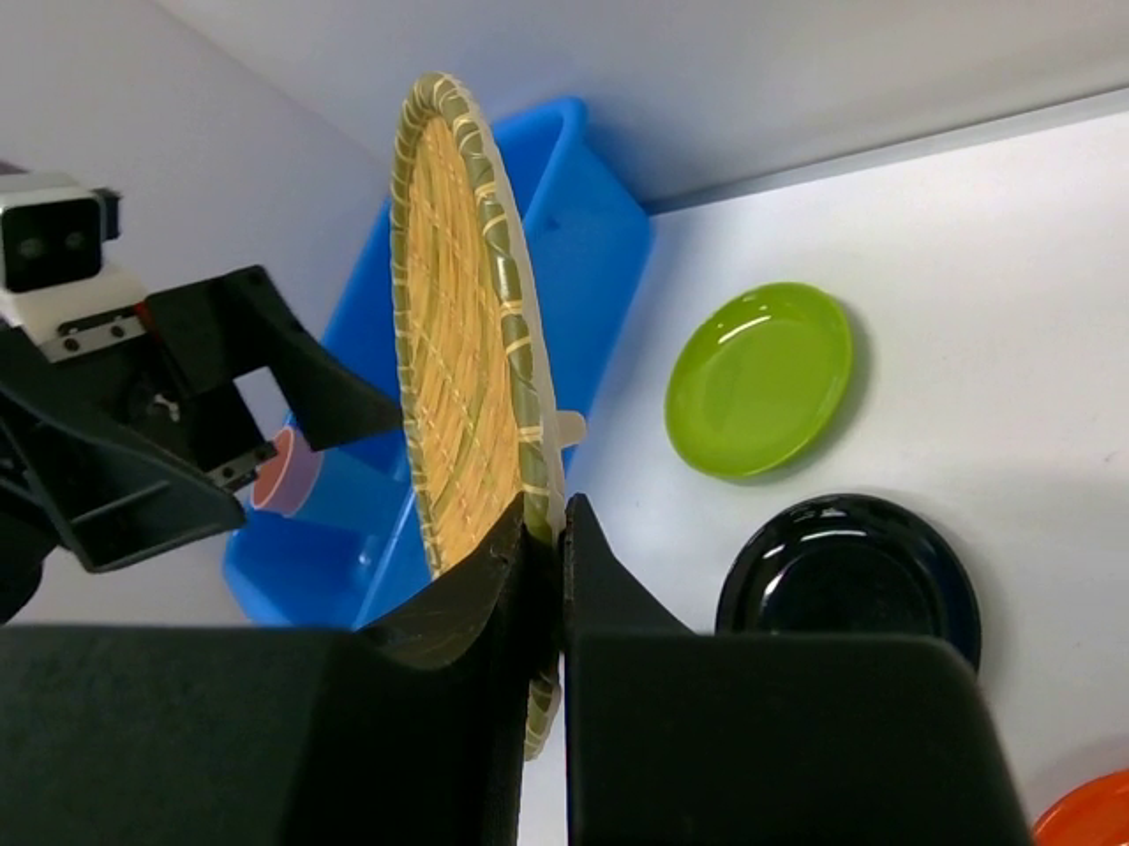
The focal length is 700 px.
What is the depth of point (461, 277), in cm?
19.6
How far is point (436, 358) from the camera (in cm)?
23.3
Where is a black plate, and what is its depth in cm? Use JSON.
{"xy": [849, 563], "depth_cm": 38.9}
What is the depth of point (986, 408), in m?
0.38
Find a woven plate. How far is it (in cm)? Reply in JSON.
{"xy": [477, 386], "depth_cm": 19.6}
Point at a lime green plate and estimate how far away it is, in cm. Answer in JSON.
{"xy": [762, 374], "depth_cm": 49.4}
